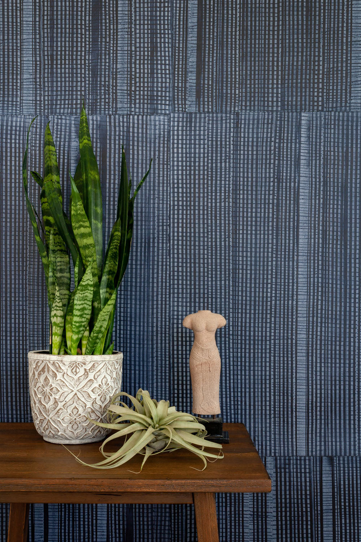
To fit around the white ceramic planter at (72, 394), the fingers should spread 0.2 metres.
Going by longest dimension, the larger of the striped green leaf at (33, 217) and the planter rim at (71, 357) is the striped green leaf.
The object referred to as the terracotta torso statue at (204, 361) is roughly 0.2 metres long.
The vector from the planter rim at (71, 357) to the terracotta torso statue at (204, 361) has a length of 0.3 metres.
